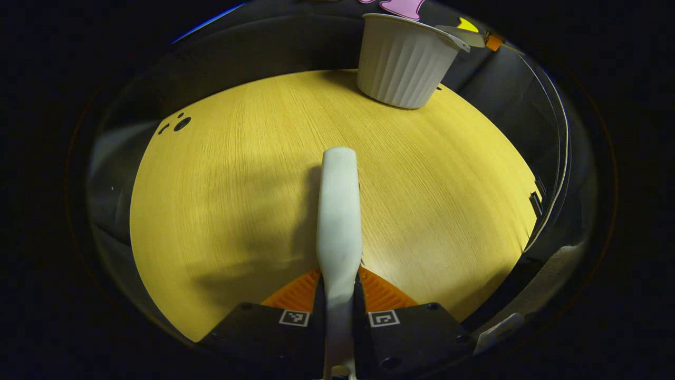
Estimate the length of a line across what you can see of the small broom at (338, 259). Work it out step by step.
Physical span ≈ 2.9 cm
Edges: (318, 259), (360, 261)
Span in the image = √((360 − 318)² + (261 − 259)²) = 42 px
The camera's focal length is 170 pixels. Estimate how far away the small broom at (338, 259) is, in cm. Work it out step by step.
Distance from the camera = focal length × physical span / span in the image = 170 × 2.9 / 42 = 11.7 cm
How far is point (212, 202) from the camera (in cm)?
16.8
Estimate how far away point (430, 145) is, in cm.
25.9
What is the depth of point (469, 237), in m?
0.184
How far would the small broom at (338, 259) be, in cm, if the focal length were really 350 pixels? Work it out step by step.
Distance from the camera = focal length × physical span / span in the image = 350 × 2.9 / 42 = 24.2 cm
